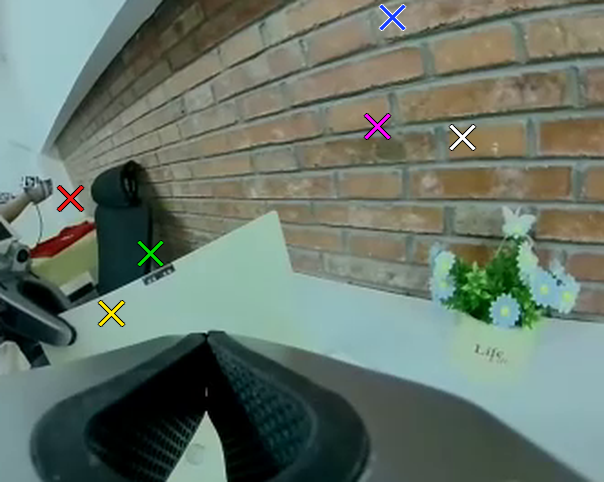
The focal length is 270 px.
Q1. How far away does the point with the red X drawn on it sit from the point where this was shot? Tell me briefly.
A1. Approximately 69in.

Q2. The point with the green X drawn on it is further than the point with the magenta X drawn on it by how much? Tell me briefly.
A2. 16in, approximately.

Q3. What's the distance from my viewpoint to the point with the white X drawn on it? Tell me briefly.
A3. That's 15in.

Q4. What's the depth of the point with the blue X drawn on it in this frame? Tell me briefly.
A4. Looks like 13in.

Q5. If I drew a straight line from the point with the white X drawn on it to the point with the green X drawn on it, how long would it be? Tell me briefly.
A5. It comes to 35in.

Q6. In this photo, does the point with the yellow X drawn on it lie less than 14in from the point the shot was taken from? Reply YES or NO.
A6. YES.

